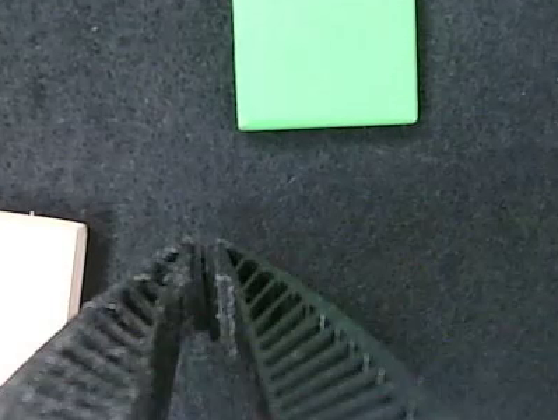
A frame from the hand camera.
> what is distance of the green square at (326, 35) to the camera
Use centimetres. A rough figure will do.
Roughly 12 cm from the viewpoint.
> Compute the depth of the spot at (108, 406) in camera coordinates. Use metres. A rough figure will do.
The camera is 0.09 m from the spot at (108, 406).
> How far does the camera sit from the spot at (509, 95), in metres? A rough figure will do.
0.14 m, roughly.
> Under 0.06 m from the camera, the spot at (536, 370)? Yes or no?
No
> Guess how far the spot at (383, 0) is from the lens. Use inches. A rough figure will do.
5 in, roughly.
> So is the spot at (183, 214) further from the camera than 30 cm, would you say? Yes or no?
No
